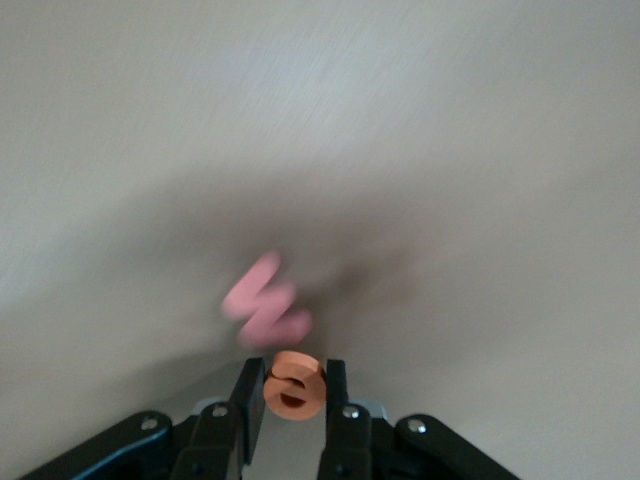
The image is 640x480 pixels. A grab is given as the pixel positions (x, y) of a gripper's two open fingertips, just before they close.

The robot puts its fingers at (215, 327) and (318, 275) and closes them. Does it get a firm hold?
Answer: Yes

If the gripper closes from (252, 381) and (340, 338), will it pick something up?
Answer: No

